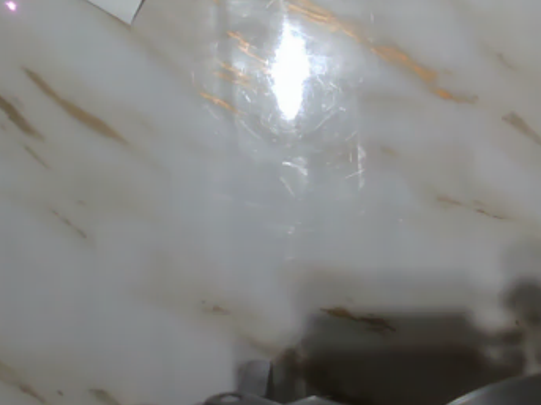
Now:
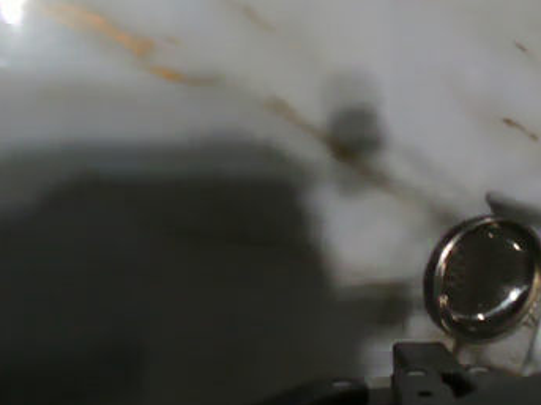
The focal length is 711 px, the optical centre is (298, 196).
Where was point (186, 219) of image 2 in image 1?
[443, 190]
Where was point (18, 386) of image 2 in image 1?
[324, 281]
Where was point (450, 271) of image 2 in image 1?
out of view
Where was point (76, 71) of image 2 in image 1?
[387, 87]
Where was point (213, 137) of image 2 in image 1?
[468, 138]
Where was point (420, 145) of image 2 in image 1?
out of view
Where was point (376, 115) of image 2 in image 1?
out of view
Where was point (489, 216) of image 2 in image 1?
out of view
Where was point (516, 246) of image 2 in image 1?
out of view
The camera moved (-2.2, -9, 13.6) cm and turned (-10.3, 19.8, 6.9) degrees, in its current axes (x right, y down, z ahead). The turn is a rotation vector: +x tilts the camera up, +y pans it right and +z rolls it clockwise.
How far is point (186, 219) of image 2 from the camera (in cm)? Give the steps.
In image 1: (443, 190)
Lens distortion: small
Corrected for the turn = (443, 190) rotated by (10.3, -19.8, -6.9) degrees = (185, 58)
Disparity in y = 58 - 219 = -161 px
Pixels from centre = 58 - 196 = -138 px
Depth = (focal length * move down - pixels from centre * move ahead) / disparity = (711 * (-9) - (-138) * 13.6) / (-161) = (-6399 - (-1876.8)) / (-161) = -4522.2 / (-161) = 28.1 cm
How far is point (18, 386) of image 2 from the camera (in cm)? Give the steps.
In image 1: (324, 281)
Lens distortion: small
Corrected for the turn = (324, 281) rotated by (10.3, -19.8, -6.9) degrees = (74, 164)
Disparity in y = 164 - 386 = -222 px
Pixels from centre = 164 - 196 = -32 px
Depth = (focal length * move down - pixels from centre * move ahead) / disparity = (711 * (-9) - (-32) * 13.6) / (-222) = (-6399 - (-435.2)) / (-222) = -5963.8 / (-222) = 26.9 cm
